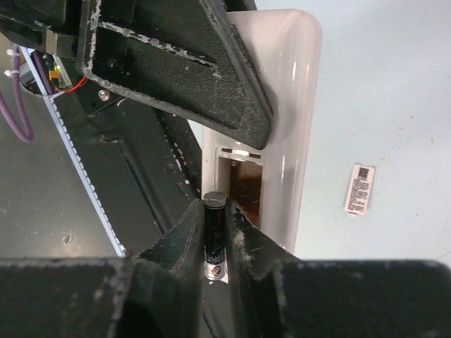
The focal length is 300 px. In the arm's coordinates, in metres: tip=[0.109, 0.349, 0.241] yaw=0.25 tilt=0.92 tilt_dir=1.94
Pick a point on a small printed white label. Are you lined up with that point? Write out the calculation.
Small printed white label: at (362, 174)
Where the gripper would land if lowered straight down: (246, 188)
Gap right in the image ≈ 0.135 m
Gap up in the image ≈ 0.017 m
Image right, in the arm's axes = (cos(yaw), sin(yaw)) = (cos(0.25), sin(0.25)) = (0.969, 0.247)
Image up, in the arm's axes = (-sin(yaw), cos(yaw)) = (-0.247, 0.969)
Move = gap right · image right + gap up · image up = 0.135 · (0.969, 0.247) + 0.017 · (-0.247, 0.969) = (0.127, 0.050) m
Target = tip + move = (0.109, 0.349) + (0.127, 0.050) = (0.236, 0.399) m
Length of the move = √(0.127² + 0.050²) = 0.136 m
Lined up (within 0.02 m)? 0.136 ≥ 0.02, so no
